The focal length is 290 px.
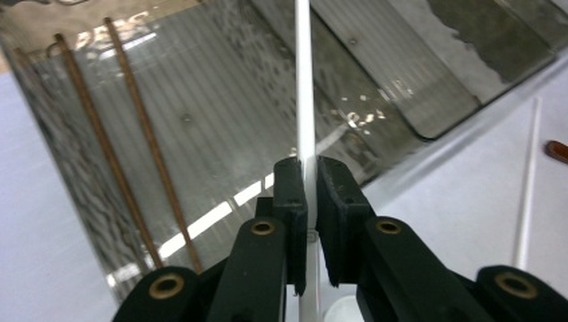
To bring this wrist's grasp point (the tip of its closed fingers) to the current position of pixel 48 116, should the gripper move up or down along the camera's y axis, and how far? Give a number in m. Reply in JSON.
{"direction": "up", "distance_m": 0.035}

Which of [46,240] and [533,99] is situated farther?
[533,99]

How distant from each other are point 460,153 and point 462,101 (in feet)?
0.195

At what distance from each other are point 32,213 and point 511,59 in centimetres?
40.2

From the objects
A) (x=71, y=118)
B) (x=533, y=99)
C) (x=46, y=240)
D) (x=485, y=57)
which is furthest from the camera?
(x=533, y=99)

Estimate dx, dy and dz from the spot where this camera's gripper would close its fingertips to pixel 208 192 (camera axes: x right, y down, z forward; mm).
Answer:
(-68, 17, 114)

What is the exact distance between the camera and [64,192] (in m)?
0.215

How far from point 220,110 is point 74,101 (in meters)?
0.120

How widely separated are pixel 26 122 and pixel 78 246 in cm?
11.2

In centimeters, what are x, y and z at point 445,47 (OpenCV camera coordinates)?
(16.7, -11.7, 29.8)

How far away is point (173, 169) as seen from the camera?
9.06 inches

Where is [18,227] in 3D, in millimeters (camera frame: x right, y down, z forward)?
(-187, 46, 203)

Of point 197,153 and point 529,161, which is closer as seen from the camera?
point 197,153

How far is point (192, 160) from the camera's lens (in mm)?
235

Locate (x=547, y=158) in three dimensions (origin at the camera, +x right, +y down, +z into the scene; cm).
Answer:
(25.8, -0.3, 28.2)

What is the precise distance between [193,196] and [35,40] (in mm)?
194

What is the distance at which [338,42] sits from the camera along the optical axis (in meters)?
0.203

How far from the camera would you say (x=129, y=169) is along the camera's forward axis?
0.226m

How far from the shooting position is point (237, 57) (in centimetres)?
27.6

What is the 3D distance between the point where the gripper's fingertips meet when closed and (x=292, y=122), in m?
0.150

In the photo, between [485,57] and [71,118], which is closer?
[71,118]

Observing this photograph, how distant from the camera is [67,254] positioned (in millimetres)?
201

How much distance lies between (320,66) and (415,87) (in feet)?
0.379

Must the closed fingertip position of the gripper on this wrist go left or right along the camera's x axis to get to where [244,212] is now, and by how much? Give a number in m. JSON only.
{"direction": "left", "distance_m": 0.040}

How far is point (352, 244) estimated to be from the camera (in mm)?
73

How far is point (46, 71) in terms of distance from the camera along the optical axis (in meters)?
0.245

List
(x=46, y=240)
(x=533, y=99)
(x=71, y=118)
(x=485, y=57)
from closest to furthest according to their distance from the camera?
1. (x=46, y=240)
2. (x=71, y=118)
3. (x=485, y=57)
4. (x=533, y=99)
